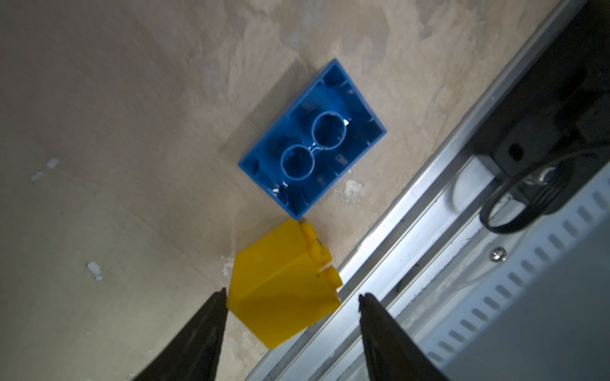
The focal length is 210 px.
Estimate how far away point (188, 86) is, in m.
0.086
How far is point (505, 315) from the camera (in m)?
0.150
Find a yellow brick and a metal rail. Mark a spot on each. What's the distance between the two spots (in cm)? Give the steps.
Yellow brick: at (280, 290), depth ~ 8.6 cm
Metal rail: at (412, 237), depth ~ 12.2 cm
Gap in the image plane ~ 7.4 cm
Depth gap = 12.2 - 8.6 = 3.6 cm
Straight-line distance = sqrt(gap in the image plane**2 + depth gap**2) = sqrt(7.4**2 + 3.6**2) = 8.2 cm
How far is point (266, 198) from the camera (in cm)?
10.4
